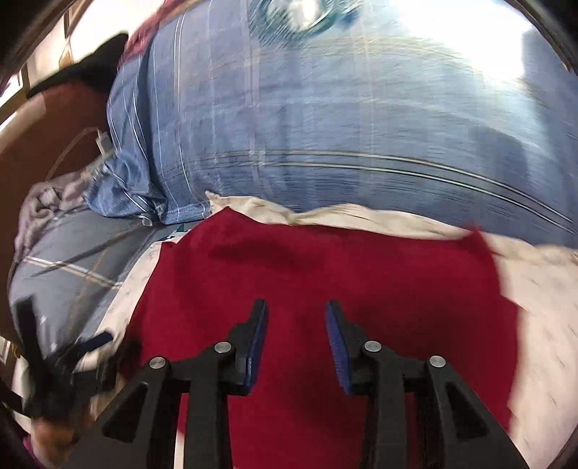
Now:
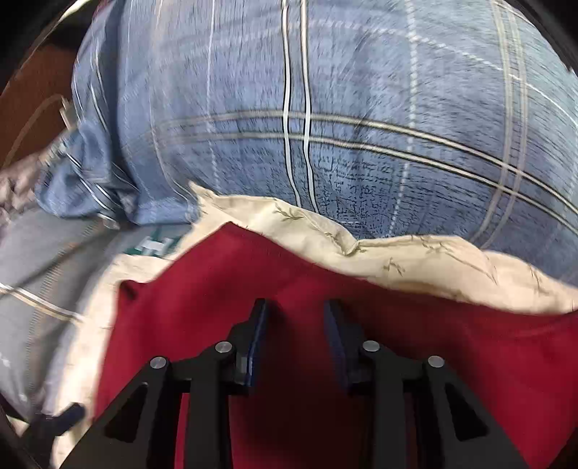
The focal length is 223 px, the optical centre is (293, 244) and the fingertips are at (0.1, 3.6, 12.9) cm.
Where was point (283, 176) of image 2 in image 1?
[254, 184]
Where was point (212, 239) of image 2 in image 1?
[216, 217]
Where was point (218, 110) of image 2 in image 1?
[219, 151]
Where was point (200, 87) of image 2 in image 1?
[209, 137]
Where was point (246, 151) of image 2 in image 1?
[235, 172]
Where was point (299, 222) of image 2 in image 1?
[264, 208]
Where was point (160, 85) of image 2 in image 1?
[185, 134]
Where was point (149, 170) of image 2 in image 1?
[177, 185]
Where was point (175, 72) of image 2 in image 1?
[194, 127]
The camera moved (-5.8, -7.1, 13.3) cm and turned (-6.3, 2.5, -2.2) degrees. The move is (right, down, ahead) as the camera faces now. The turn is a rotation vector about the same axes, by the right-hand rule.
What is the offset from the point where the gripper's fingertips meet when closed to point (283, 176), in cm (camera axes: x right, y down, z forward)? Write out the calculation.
Same point in image 1: (254, 184)
Lens distortion: small
Corrected for the turn = (254, 184) rotated by (6.3, -2.5, 2.2) degrees = (245, 154)
Shift in x = 245 - 283 = -38 px
Pixels from centre = 245 - 293 = -48 px
Depth = (focal length · move right - pixels from centre · move ahead) / shift = (223 · (-5.8) - (-48) · 13.3) / (-38) = (-1293.4 - (-638.4)) / (-38) = -655 / (-38) = 17.2 cm
Right of the camera ≈ -0.8 cm
Down from the camera ≈ -5.5 cm
From the fingertips = (right, down, depth) - fingertips = (-0.8, -5.5, 17.2) - (0.1, 3.6, 12.9) = (-0.9, -9.1, 4.3) cm
Would the fingertips close on that exact spot? no
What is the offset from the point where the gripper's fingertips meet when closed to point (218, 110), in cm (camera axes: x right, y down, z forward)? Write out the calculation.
Same point in image 1: (219, 151)
Lens distortion: significant, but it mostly cancels in the depth
Corrected for the turn = (219, 151) rotated by (6.3, -2.5, 2.2) degrees = (208, 116)
Shift in x = 208 - 218 = -10 px
Pixels from centre = 208 - 293 = -85 px
Depth = (focal length · move right - pixels from centre · move ahead) / shift = (223 · (-5.8) - (-85) · 13.3) / (-10) = (-1293.4 - (-1130.5)) / (-10) = -162.9 / (-10) = 16.3 cm
Right of the camera ≈ -6.6 cm
Down from the camera ≈ -11.9 cm
From the fingertips = (right, down, depth) - fingertips = (-6.6, -11.9, 16.3) - (0.1, 3.6, 12.9) = (-6.7, -15.5, 3.4) cm
Would the fingertips close on that exact spot? no
